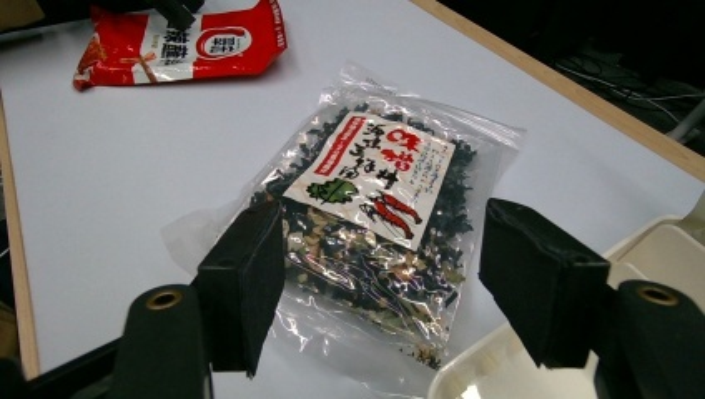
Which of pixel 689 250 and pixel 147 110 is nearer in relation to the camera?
pixel 689 250

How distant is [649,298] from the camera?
6.2cm

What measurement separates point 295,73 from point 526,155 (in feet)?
0.830

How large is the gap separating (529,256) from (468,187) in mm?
218

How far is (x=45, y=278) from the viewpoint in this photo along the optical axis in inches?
9.27

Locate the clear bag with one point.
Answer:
(374,225)

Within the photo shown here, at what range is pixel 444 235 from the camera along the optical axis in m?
0.251

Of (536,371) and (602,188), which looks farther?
(602,188)

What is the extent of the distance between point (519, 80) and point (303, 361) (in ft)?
1.255

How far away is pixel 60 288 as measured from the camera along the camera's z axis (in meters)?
0.231

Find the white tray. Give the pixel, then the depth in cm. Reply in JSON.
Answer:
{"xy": [664, 250], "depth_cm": 21.4}

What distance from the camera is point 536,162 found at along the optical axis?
1.089 feet

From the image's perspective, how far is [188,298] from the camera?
64mm

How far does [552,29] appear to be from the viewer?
4.849 ft

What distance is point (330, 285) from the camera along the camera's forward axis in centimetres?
22.2

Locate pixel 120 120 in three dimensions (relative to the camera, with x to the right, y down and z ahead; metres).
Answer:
(-0.215, -0.073, 0.334)

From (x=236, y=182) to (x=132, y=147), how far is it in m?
0.104

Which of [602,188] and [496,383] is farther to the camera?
[602,188]

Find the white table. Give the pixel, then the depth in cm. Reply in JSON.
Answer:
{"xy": [117, 182], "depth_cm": 28.8}

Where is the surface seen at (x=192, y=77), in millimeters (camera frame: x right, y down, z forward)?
(-165, -126, 371)
